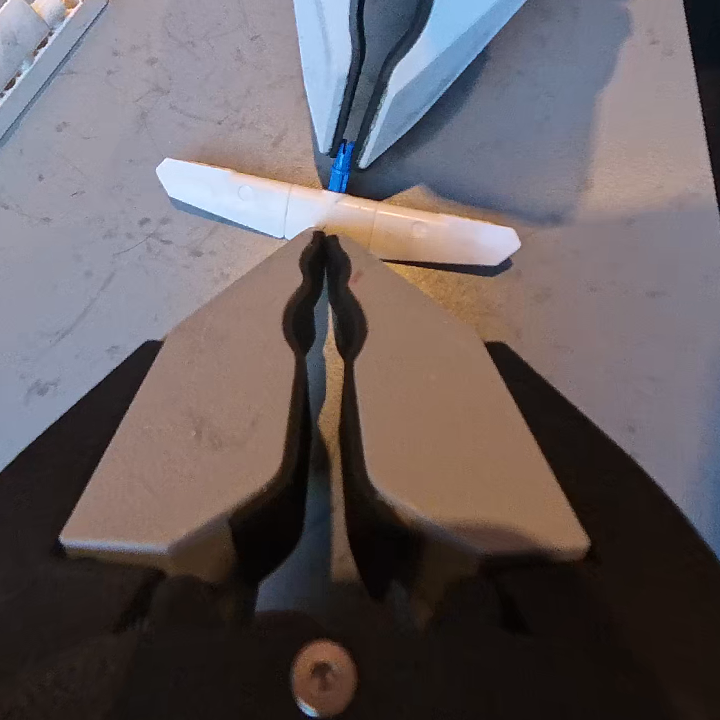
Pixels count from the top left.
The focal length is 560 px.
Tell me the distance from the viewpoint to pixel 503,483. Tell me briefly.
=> 0.076 meters.
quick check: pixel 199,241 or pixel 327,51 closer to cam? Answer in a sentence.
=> Pixel 327,51 is closer to the camera.
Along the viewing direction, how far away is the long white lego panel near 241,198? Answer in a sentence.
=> The camera is 0.147 meters from the long white lego panel near 241,198.
